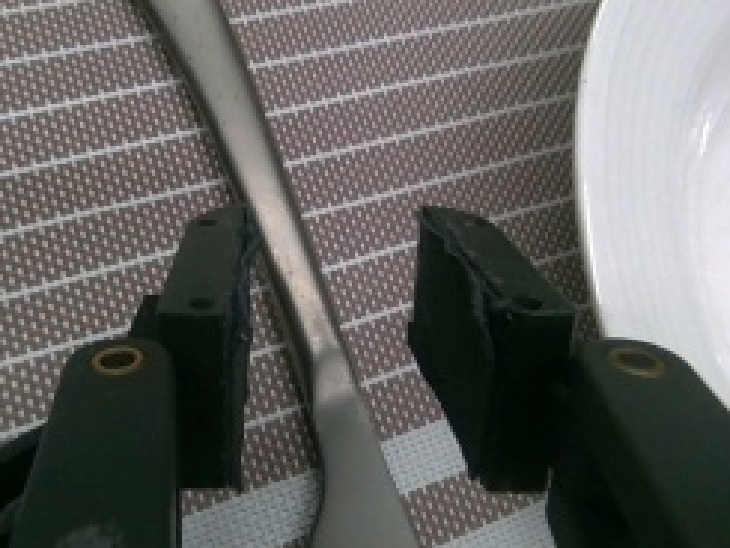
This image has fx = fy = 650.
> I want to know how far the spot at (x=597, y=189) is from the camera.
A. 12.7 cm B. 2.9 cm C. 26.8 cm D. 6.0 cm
A
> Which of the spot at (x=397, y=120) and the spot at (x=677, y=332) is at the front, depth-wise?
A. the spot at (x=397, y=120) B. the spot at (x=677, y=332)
B
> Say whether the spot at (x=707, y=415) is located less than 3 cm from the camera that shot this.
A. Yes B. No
B
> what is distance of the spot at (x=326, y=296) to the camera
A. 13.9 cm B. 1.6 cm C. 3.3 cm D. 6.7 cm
A
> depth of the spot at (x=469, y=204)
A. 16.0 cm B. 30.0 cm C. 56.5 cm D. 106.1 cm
A
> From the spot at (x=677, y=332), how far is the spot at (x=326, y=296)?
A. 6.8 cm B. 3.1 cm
A
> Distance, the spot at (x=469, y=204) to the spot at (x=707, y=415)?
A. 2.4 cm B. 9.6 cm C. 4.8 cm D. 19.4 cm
B
